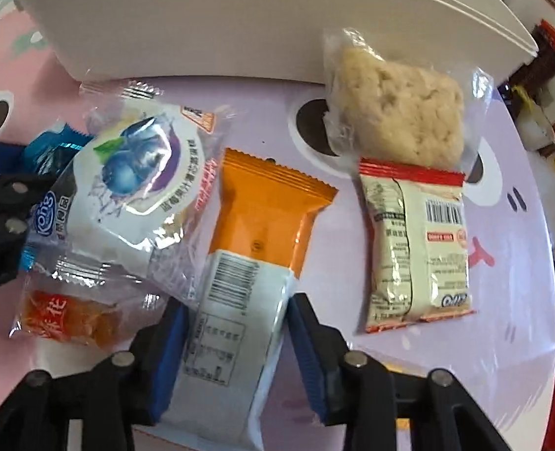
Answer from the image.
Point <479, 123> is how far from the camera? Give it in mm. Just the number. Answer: 141
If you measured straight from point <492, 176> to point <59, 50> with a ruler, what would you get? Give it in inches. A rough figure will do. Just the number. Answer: 11
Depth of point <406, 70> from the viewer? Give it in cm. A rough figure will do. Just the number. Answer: 13
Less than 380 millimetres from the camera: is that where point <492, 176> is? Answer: Yes.
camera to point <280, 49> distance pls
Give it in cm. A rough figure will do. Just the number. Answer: 14
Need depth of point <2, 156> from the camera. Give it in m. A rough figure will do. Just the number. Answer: 0.09
